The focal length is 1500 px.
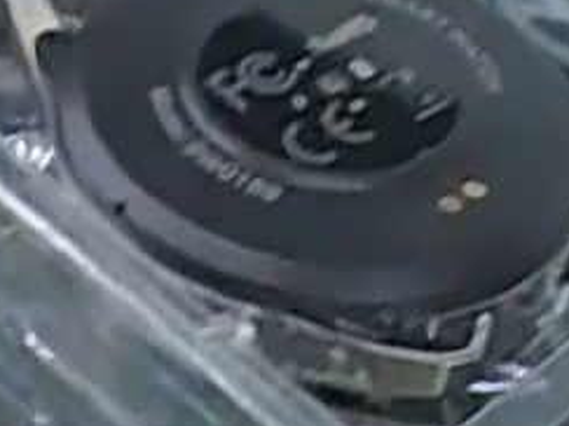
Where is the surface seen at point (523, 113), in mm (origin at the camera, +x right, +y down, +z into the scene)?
(20, -8, 126)

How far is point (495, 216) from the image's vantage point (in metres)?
0.117

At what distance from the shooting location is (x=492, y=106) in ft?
0.411

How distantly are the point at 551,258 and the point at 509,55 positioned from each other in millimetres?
23

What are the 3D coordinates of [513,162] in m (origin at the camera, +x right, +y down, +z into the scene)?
(0.018, -0.004, 0.121)

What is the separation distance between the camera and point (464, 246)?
114 mm

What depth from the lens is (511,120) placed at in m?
0.124

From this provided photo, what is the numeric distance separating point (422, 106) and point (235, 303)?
0.084 feet

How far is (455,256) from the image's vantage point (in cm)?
11.3

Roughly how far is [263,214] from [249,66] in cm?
1.6

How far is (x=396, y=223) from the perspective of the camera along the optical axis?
0.374ft

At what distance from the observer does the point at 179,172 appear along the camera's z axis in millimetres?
115

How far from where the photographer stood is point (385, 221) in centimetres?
11.4

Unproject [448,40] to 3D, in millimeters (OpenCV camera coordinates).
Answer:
(14, -15, 131)

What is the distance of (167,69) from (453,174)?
0.080ft

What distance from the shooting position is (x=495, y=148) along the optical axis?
0.121 m
